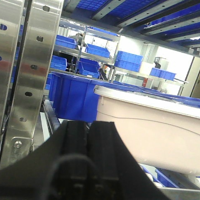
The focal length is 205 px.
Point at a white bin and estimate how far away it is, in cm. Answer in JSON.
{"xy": [159, 133], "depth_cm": 45.2}
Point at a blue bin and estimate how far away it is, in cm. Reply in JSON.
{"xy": [76, 97], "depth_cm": 79.3}
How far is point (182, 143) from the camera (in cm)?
45.4
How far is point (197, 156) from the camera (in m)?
0.459
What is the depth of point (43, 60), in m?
0.359
